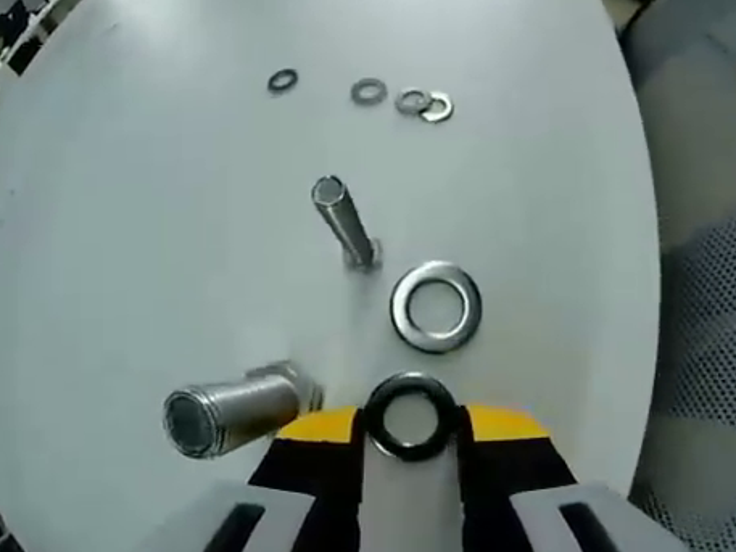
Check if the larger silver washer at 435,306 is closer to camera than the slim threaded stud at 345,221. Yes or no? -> no
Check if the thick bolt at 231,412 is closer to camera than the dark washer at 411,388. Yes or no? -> yes
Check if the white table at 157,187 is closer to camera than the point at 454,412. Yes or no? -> no
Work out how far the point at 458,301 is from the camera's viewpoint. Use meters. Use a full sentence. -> The point at 458,301 is at a depth of 0.134 m.
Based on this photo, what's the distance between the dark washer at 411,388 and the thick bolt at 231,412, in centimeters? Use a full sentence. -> The dark washer at 411,388 and the thick bolt at 231,412 are 7.2 cm apart.
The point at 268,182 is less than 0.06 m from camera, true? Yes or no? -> no
